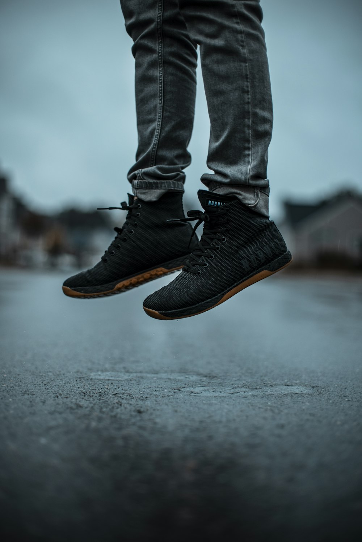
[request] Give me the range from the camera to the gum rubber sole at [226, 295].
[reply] 1.39 metres.
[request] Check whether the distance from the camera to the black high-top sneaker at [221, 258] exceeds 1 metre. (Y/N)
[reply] Y.
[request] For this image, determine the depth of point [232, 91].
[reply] 1.37 metres.
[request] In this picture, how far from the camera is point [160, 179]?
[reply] 1.49 metres.
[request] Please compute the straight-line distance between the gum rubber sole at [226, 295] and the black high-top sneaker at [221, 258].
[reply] 0.07 metres.
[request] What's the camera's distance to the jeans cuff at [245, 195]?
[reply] 1.39 metres.
